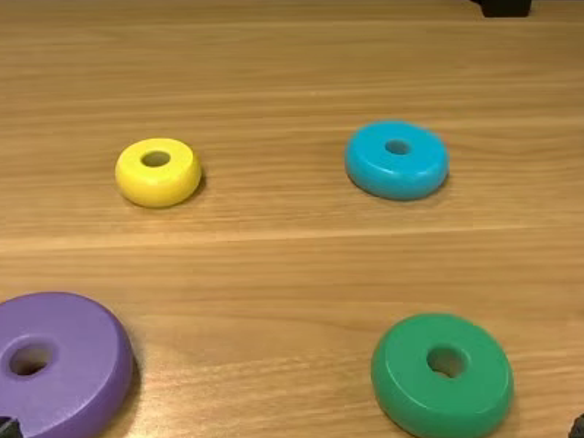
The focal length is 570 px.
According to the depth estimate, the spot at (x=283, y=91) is 434 millimetres from the camera.
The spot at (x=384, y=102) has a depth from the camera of 428 millimetres.
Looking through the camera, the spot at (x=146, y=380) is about 239 millimetres away.
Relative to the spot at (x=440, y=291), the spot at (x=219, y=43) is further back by 209 millimetres.
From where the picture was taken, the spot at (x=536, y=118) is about 419 millimetres away.
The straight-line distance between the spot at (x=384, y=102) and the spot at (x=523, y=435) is 268 millimetres.
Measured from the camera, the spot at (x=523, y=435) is 225 millimetres away.
